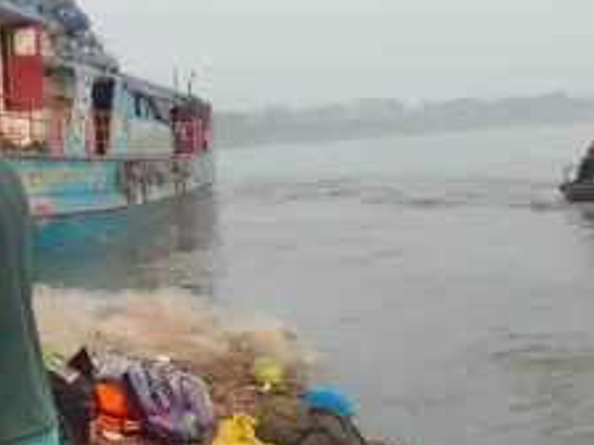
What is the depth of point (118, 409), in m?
6.633
